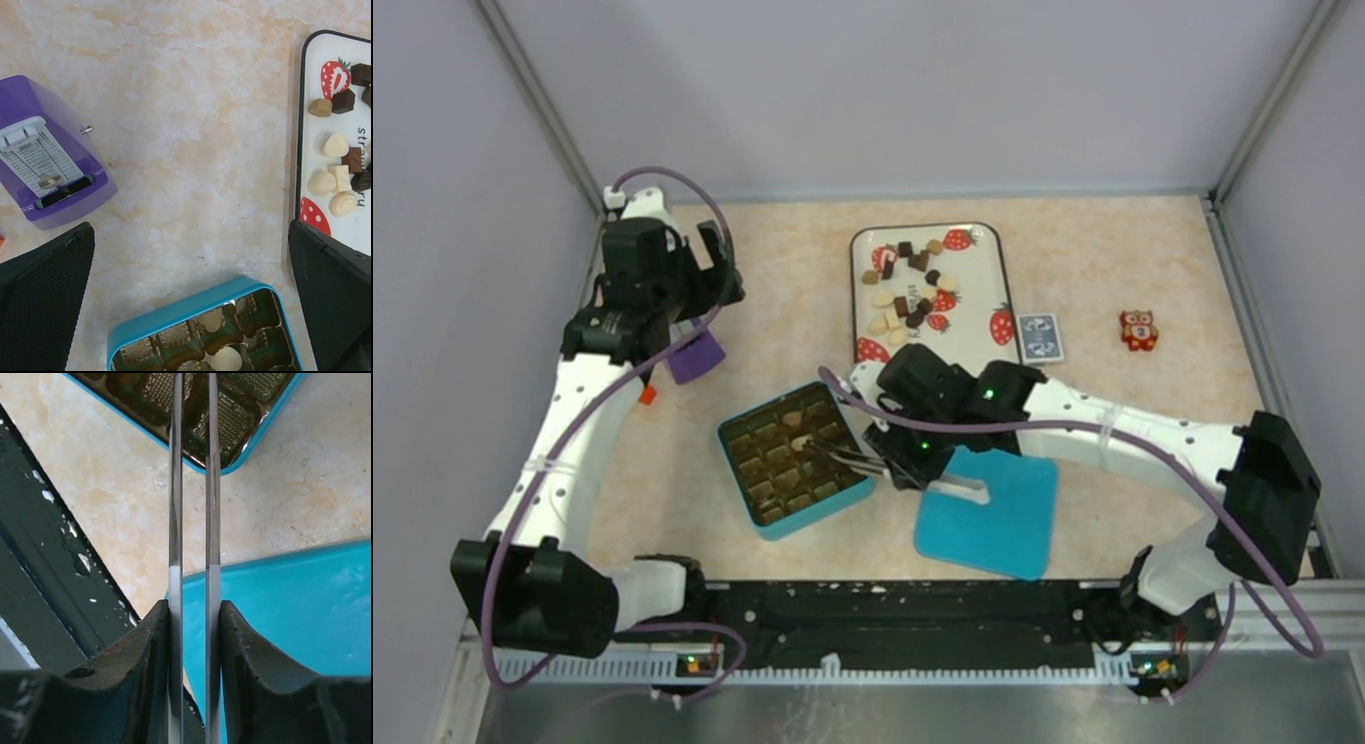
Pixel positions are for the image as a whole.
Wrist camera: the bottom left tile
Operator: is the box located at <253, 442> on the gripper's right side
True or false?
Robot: True
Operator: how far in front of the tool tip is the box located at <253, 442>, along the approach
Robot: About 8.1 centimetres
